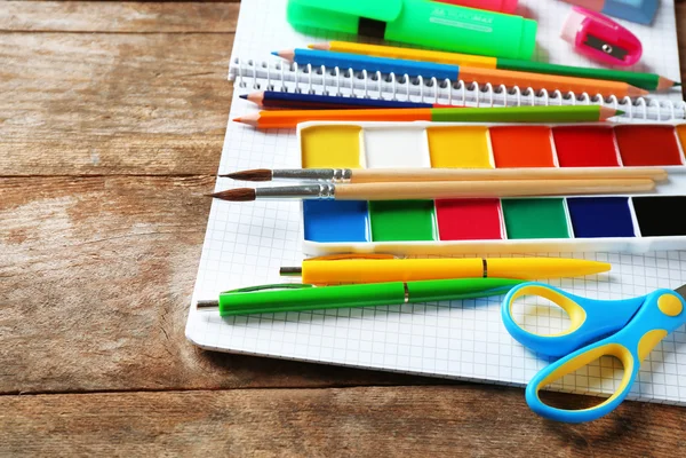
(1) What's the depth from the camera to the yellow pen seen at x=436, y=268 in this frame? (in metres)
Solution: 0.50 m
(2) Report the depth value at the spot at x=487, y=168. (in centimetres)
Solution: 52 cm
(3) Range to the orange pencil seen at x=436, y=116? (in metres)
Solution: 0.54 m
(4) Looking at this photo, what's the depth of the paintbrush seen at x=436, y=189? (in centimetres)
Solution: 51 cm
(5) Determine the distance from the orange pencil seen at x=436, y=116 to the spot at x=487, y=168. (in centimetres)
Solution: 3 cm
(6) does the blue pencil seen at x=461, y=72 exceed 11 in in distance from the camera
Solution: Yes
